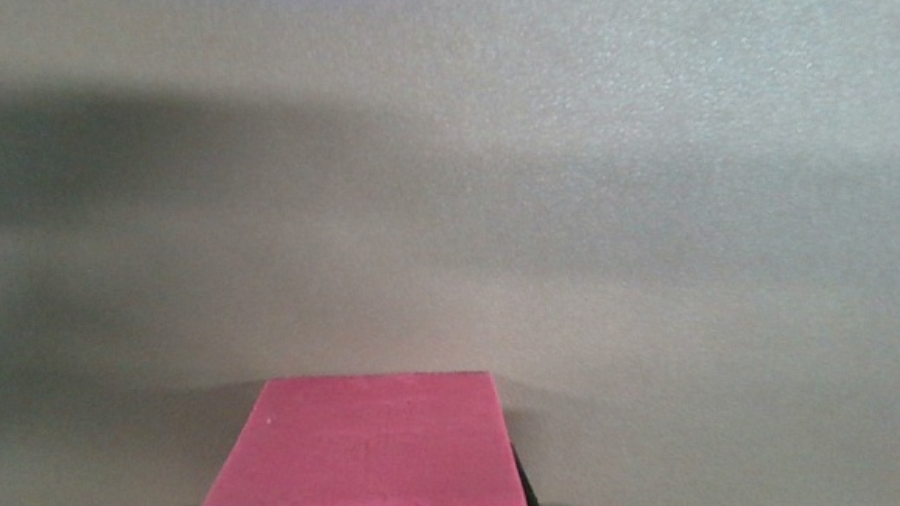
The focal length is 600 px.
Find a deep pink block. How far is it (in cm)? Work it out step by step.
Pixel: (365, 497)
Edges: (207, 495), (523, 495)
Apparent size = 523 - 207 = 316 px
Real size ~ 5.8 cm
Distance = focal length * real size / apparent size = 600 * 5.8 / 316 = 11.0 cm
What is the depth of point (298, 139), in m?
0.145
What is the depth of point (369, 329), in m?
0.157
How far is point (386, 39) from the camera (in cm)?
14.0
